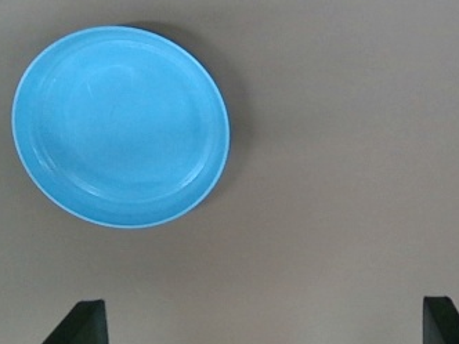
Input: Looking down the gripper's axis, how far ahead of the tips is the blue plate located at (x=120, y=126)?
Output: 353 millimeters
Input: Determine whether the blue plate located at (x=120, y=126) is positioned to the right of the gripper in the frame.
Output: Nope
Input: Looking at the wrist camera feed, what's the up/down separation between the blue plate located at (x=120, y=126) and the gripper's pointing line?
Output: Up by 6 millimeters
